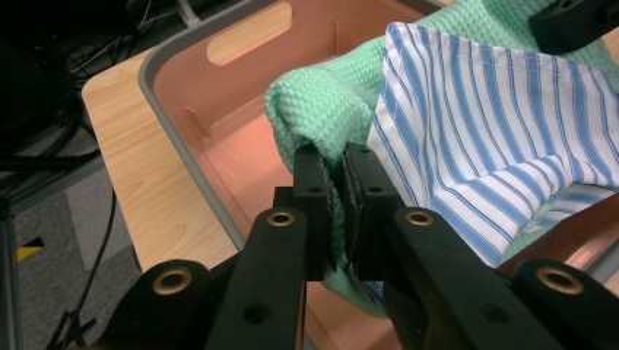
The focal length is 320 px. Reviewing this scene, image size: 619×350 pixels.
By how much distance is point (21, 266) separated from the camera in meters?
1.029

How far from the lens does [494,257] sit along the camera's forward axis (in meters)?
0.102

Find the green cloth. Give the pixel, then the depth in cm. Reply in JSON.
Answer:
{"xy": [321, 110], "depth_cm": 10.6}

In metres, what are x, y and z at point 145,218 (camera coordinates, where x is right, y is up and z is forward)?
(-0.136, -0.035, 0.261)

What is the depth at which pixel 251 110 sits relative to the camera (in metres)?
0.298

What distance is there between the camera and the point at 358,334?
0.192 metres

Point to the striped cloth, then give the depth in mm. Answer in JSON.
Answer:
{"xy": [483, 139], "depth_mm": 127}

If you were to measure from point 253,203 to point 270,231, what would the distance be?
0.183 metres

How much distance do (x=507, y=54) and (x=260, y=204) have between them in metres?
0.185

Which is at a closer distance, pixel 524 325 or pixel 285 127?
pixel 524 325

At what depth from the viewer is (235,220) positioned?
0.161 metres

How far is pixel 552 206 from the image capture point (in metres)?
0.145

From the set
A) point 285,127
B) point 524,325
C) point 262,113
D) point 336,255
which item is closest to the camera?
point 524,325

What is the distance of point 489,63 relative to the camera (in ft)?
0.388

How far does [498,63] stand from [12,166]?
54.24 inches

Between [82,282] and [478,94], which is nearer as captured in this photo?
[478,94]

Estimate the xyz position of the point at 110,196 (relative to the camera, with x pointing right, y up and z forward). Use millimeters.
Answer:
(-705, -74, 1112)

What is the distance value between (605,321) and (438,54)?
0.094 meters

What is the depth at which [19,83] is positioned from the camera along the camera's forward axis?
111.2 centimetres
